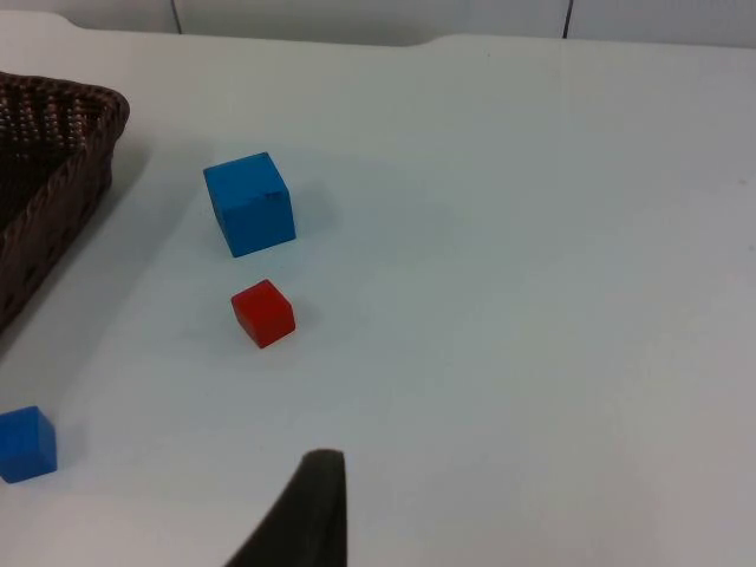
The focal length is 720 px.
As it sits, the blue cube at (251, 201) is 0.052 m tall.
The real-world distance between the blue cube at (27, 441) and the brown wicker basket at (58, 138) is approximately 0.284 m.
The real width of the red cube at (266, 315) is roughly 0.033 m.
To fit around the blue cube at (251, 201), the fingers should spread 0.051 m.
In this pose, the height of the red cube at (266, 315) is 0.027 m.
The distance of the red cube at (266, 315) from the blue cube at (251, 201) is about 0.087 m.
